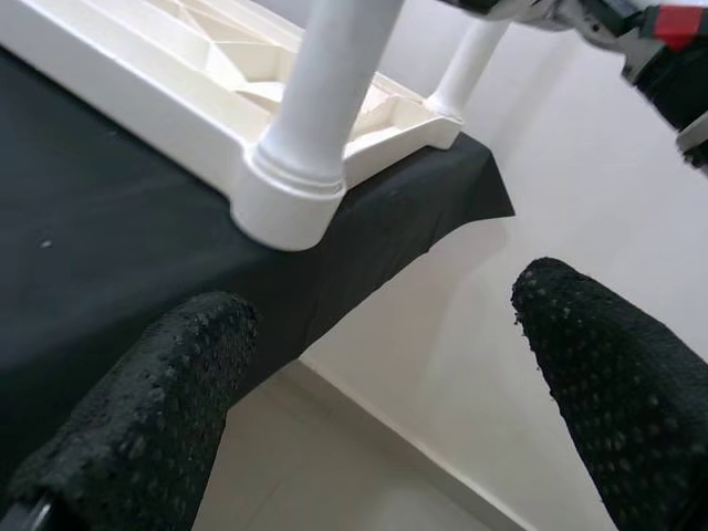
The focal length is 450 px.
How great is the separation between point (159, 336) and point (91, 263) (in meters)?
0.143

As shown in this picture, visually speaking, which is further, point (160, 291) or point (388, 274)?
point (388, 274)

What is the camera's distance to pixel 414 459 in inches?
36.95

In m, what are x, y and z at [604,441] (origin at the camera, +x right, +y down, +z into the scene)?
(0.038, 0.027, 0.069)

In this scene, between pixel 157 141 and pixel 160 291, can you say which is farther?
pixel 157 141

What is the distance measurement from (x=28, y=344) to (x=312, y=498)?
2.578 feet

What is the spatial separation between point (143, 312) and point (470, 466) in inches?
33.33

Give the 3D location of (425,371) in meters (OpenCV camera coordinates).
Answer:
(0.131, 0.203, 0.861)

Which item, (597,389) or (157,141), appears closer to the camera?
(597,389)

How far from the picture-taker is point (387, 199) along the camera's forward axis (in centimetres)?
38.2

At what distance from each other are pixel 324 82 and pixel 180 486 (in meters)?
0.195

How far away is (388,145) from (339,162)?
0.468 ft

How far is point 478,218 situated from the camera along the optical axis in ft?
2.207

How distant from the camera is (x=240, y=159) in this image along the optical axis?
0.253 m

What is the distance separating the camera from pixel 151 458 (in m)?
0.060

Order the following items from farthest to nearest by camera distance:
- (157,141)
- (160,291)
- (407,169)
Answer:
(407,169) → (157,141) → (160,291)

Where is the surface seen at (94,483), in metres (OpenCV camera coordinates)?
(-0.031, 0.026, 0.053)

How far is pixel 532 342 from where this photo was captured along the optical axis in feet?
0.305

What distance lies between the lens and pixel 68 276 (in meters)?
0.181

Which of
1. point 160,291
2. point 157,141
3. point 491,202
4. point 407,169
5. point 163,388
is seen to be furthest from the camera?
point 491,202

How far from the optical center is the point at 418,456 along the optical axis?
926mm

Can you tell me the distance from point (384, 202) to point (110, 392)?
327 mm

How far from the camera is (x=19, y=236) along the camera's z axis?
0.184 metres
